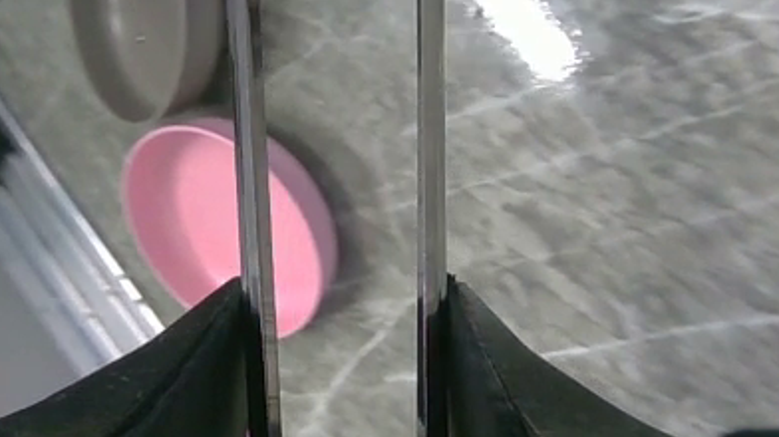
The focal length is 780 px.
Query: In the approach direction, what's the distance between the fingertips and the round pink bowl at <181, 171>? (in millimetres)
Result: 170 mm forward.
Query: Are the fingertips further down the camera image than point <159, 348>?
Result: No.
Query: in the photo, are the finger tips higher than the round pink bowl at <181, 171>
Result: No.
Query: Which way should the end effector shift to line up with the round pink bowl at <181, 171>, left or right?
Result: I'd say left.
